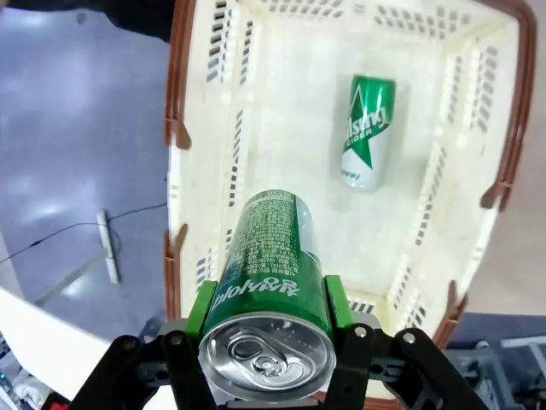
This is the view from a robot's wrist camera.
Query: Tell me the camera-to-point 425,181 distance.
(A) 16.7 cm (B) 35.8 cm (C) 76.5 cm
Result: B
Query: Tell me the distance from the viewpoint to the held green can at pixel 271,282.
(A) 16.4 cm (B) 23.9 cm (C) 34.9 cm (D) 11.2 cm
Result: D
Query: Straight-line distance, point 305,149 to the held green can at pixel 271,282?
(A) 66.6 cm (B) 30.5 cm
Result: B
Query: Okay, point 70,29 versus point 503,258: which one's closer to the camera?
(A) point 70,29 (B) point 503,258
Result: B
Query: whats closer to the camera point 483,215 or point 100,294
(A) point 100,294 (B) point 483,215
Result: B
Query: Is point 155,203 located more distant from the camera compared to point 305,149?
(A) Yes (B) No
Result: A
